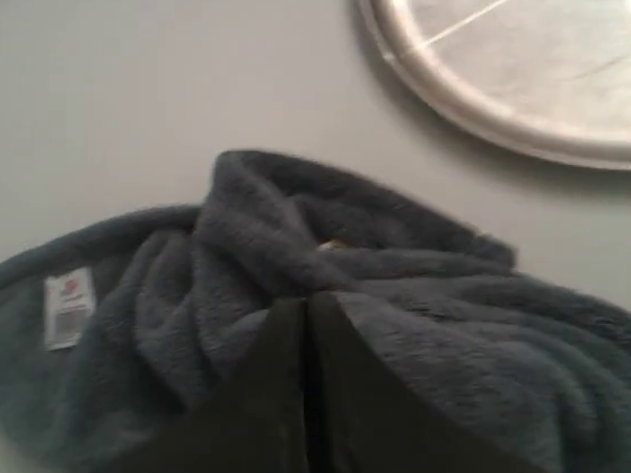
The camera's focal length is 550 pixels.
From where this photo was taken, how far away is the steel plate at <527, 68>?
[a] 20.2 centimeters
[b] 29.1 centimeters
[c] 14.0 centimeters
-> b
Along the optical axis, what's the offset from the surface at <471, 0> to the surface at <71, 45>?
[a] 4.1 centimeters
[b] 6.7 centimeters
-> b
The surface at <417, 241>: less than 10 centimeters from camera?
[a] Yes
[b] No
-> b
